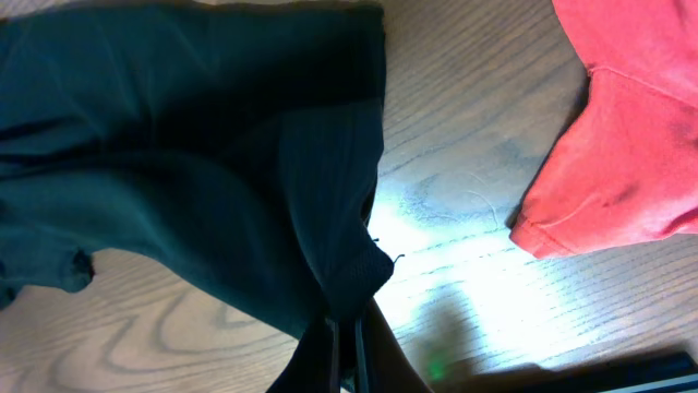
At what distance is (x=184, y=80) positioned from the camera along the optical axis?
0.279 metres

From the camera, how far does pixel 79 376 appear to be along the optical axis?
450 mm

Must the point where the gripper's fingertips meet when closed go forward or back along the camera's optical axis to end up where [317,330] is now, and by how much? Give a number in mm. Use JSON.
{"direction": "back", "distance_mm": 22}

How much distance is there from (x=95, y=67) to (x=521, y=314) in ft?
1.332

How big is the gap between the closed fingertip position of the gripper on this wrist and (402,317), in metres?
0.233

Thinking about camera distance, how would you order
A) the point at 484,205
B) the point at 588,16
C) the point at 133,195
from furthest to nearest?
the point at 133,195
the point at 484,205
the point at 588,16

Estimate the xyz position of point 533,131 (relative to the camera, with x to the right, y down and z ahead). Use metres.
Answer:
(0.127, -0.042, 0.237)

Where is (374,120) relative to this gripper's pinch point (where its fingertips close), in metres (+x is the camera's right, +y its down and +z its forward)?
(0.021, -0.088, 0.159)

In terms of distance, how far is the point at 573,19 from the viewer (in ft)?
0.684

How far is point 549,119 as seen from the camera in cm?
23.2

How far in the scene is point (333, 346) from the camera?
0.231ft

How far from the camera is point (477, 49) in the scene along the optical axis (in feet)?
0.748

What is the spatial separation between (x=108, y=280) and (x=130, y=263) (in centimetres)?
4.3

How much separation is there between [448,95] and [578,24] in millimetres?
83

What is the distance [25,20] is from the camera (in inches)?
11.56

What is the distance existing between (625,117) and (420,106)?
12.5 centimetres

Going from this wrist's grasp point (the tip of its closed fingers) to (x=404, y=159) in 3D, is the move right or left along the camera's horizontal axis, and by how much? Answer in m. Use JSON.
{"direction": "right", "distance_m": 0.044}

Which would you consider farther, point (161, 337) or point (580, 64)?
point (161, 337)

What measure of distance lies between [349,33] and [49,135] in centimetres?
29.4

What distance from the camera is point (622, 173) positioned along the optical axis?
22.3cm

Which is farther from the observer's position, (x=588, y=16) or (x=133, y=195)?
(x=133, y=195)

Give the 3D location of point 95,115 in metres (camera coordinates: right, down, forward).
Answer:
(-0.220, -0.070, 0.308)

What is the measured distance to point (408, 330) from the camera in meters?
0.314

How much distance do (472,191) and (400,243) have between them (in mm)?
70

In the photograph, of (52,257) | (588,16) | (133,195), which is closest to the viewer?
(588,16)

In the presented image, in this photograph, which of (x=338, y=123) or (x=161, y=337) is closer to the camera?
(x=338, y=123)

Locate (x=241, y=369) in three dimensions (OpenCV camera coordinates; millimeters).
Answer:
(-112, 188, 378)
